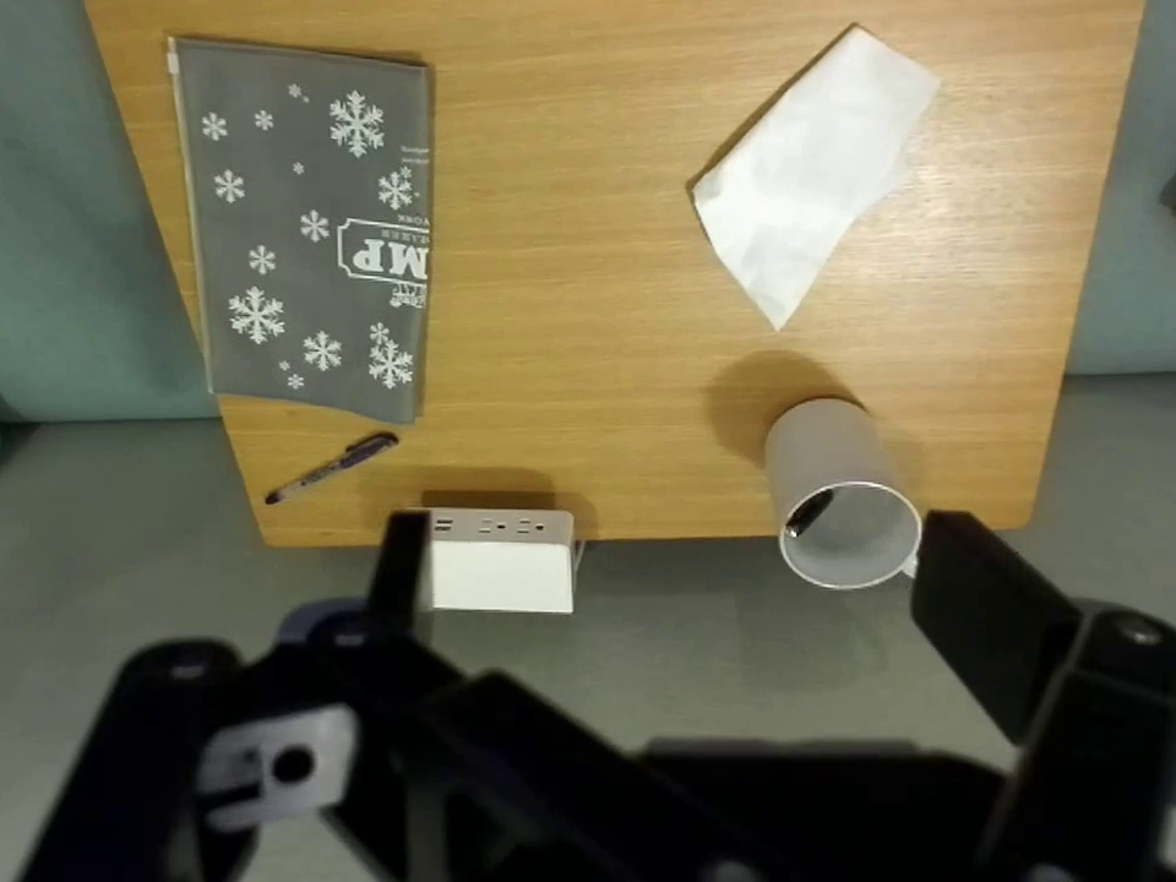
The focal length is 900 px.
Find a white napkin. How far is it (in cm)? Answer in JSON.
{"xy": [809, 169], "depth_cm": 59.6}
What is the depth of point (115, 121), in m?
0.874
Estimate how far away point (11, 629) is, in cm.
82.9
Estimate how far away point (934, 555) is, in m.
0.152
